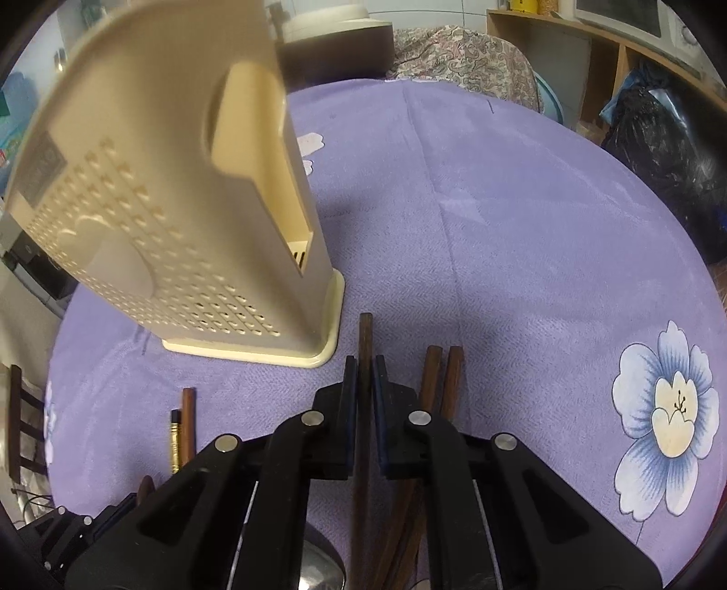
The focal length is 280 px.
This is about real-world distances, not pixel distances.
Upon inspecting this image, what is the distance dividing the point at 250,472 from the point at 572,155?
1.146 feet

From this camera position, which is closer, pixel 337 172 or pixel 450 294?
pixel 450 294

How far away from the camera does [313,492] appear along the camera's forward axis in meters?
0.103

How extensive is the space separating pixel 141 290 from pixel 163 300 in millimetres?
12

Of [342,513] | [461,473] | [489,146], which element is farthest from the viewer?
[489,146]

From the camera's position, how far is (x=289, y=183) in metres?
0.105

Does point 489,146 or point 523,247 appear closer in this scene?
point 523,247

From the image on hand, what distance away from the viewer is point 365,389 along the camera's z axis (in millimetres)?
121

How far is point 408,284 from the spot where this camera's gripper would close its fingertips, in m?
0.055

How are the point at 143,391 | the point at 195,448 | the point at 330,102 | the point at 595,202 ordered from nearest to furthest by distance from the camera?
the point at 195,448
the point at 143,391
the point at 595,202
the point at 330,102

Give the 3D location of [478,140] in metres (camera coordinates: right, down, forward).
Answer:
(0.114, -0.152, 0.230)

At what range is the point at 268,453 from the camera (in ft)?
0.203

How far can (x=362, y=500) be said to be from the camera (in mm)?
98

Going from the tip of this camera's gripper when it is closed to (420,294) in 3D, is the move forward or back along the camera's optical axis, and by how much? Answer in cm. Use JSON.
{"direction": "forward", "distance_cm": 2.2}

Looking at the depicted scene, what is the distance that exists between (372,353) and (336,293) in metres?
0.040

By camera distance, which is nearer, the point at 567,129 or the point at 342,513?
the point at 342,513

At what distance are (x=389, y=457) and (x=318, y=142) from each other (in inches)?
11.63

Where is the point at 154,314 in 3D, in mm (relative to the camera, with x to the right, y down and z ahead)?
(-105, 11, 112)

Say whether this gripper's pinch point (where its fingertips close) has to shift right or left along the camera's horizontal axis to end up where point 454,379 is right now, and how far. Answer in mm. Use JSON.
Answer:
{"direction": "right", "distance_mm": 40}

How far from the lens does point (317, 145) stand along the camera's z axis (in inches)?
10.41

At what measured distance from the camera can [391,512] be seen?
92 millimetres

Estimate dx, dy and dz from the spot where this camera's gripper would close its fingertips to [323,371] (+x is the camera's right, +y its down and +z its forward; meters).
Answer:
(-0.021, 0.003, 0.007)

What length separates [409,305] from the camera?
14.9 centimetres

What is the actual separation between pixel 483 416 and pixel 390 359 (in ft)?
0.176

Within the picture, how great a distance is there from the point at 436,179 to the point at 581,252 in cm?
12.4

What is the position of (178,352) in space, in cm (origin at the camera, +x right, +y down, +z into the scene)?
(-12.3, 3.9, 15.3)

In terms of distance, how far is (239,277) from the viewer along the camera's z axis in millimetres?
78
